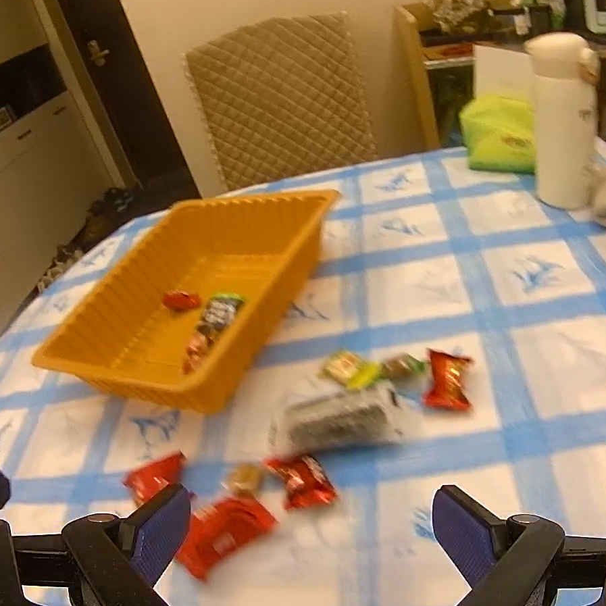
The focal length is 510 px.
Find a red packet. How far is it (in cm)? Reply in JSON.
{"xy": [171, 467], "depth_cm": 34.7}
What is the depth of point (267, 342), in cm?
44.3
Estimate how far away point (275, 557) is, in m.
0.295
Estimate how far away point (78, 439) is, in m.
0.421
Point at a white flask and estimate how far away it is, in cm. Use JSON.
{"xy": [562, 58], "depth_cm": 36.1}
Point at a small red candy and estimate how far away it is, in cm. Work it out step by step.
Pixel: (446, 394)
Edges: (446, 410), (452, 354)
Span in pixels = sqrt((452 - 446)**2 + (410 - 354)**2) = 56 px
True span ~ 4.0 cm
Distance from the camera = focal length * true span / span in pixels = 510 * 4.0 / 56 = 36.4 cm
